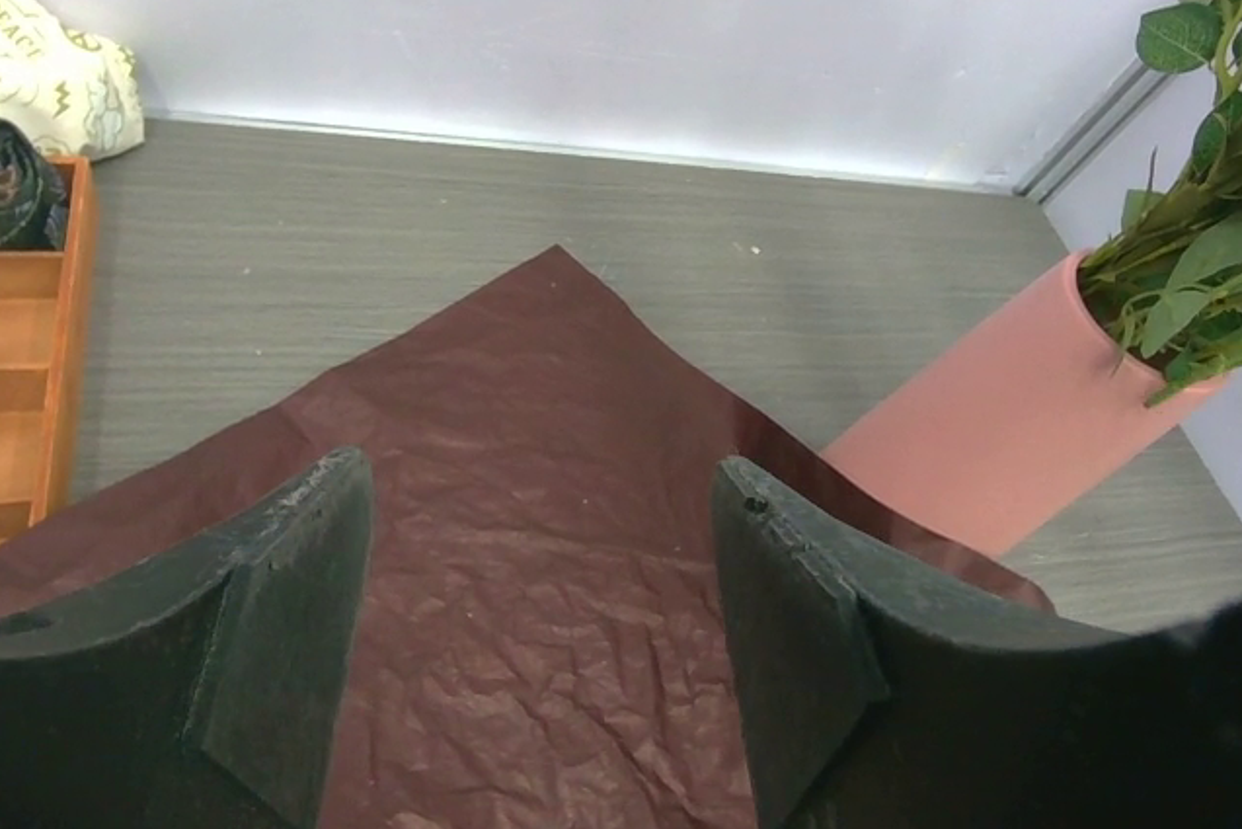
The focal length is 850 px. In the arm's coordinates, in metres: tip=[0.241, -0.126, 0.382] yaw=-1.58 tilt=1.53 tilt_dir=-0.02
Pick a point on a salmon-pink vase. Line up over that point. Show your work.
Salmon-pink vase: pixel (1018, 422)
Where the gripper would land: (358, 823)
Gap right in the picture ≈ 0.282 m
Gap up in the picture ≈ 0.154 m
Picture right, in the arm's axes = (cos(yaw), sin(yaw)) = (cos(-1.58), sin(-1.58)) = (-0.009, -1.000)
Picture up, in the arm's axes = (-sin(yaw), cos(yaw)) = (1.000, -0.009)
Move = gap right · picture right + gap up · picture up = 0.282 · (-0.009, -1.000) + 0.154 · (1.000, -0.009) = (0.151, -0.283) m
Goal = tip + move = (0.241, -0.126) + (0.151, -0.283) = (0.392, -0.409) m
Length of the move = √(0.151² + (-0.283)²) = 0.321 m
Lined up to begin with (within 0.02 m)? 0.321 ≥ 0.02, so no
